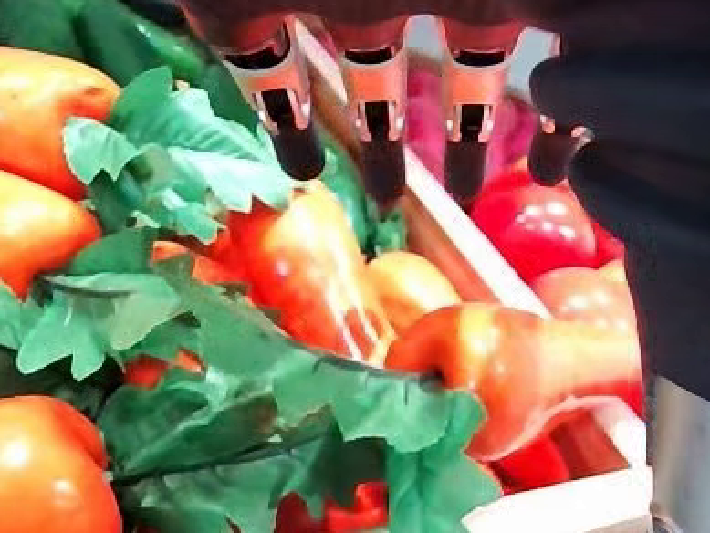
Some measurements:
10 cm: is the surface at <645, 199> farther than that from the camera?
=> no
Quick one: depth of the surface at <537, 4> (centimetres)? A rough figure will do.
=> The depth is 6 cm.
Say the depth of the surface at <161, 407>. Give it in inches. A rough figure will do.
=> It's 6 in away.
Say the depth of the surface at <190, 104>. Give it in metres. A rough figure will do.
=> Around 0.22 m.
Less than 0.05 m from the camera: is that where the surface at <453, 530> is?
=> no
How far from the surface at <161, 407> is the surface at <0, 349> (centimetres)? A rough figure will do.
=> They're about 4 cm apart.
